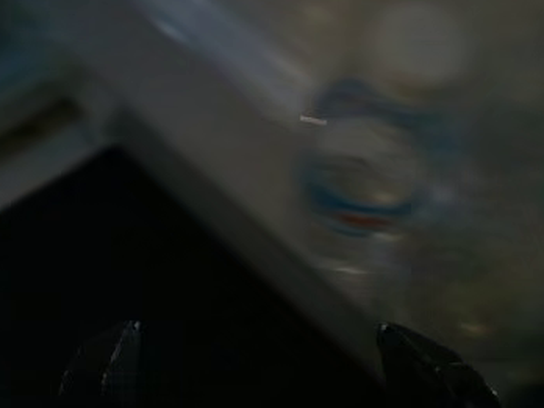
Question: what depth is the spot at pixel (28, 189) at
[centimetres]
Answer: 40.4 centimetres

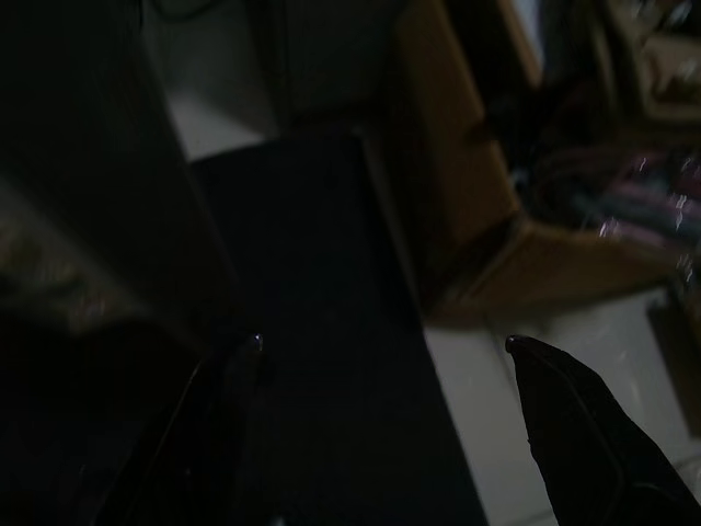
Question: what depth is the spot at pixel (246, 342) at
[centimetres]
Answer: 10.6 centimetres

